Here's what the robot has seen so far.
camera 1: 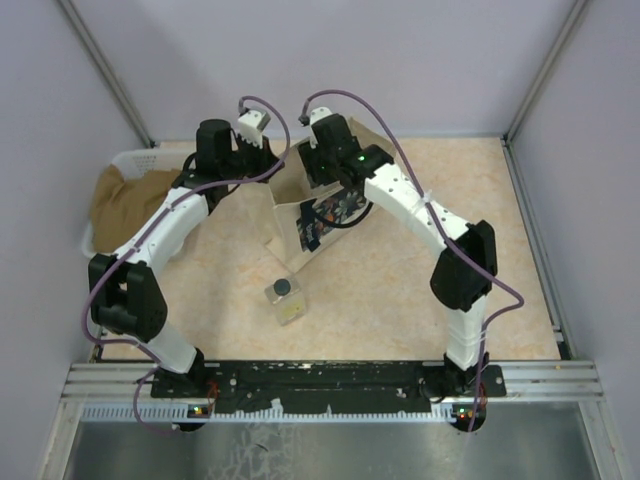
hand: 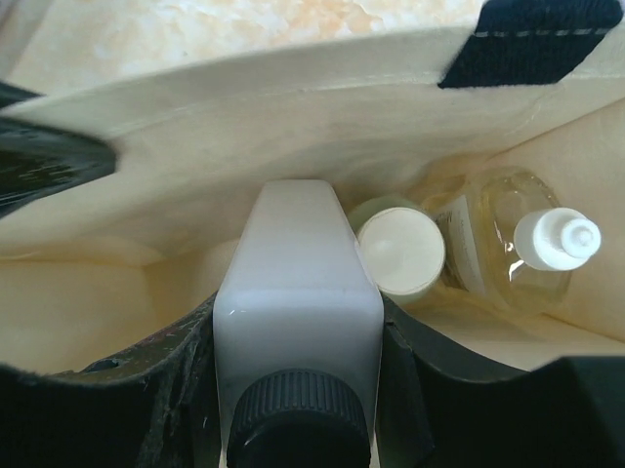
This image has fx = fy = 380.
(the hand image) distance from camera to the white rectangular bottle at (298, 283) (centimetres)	10.1
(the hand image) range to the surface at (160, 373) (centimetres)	6.6
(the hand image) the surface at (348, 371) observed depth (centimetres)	9.8
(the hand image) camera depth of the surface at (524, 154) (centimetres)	23.0
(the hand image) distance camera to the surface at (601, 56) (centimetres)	13.2
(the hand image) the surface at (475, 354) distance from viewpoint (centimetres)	8.3
